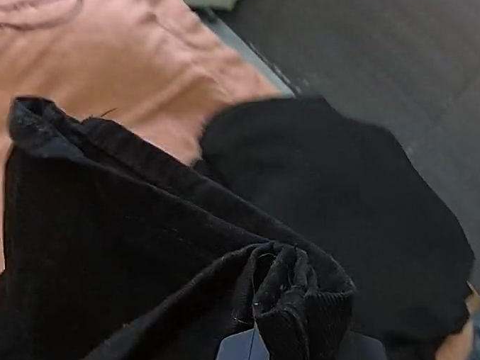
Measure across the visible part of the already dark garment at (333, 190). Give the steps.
True size: about 32.9 cm
Edge pixels: (251, 102), (461, 327)
Apparent size = sqrt((461 - 251)^2 + (327 - 102)^2) = 308 px
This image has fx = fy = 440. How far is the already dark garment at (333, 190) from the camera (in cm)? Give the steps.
Distance = focal length * true size / apparent size = 440 * 32.9 / 308 = 47.0 cm
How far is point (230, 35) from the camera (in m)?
1.535
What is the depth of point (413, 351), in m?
0.376
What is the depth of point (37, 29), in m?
0.416
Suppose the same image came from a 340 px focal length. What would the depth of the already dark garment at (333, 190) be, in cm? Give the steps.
Distance = focal length * true size / apparent size = 340 * 32.9 / 308 = 36.3 cm
